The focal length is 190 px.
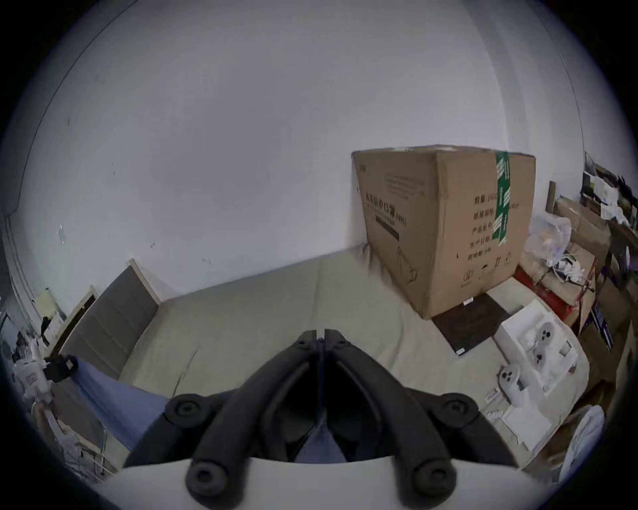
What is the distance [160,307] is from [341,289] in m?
1.213

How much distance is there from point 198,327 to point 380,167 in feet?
3.363

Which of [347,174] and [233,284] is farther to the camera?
[233,284]

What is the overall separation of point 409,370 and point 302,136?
3.179 feet

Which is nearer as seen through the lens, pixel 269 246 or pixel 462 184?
pixel 462 184

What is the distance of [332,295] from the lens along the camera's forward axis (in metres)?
0.743

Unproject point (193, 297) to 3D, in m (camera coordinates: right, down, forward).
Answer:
(-0.773, 0.260, 0.980)

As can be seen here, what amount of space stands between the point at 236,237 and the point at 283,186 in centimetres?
37.1

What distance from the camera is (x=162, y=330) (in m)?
0.760

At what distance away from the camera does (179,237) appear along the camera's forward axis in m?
0.883

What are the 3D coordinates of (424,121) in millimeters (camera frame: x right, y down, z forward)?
(567, -720, 737)

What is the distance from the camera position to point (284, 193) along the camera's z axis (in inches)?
34.25

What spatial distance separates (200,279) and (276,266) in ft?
1.642

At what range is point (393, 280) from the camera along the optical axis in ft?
2.380

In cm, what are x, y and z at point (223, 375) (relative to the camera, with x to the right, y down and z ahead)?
(-32.4, 40.7, 50.2)

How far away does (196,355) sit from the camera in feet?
1.931

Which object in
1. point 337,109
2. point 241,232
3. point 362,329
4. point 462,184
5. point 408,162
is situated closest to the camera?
point 462,184

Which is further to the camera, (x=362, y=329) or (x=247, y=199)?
(x=247, y=199)

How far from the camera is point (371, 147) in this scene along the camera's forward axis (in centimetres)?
80.8

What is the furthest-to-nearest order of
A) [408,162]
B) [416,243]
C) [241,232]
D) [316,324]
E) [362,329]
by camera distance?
[241,232]
[316,324]
[362,329]
[416,243]
[408,162]

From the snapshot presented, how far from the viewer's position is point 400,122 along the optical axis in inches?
29.26

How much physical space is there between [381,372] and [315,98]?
96.6cm

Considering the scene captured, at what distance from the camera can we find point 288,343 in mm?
585
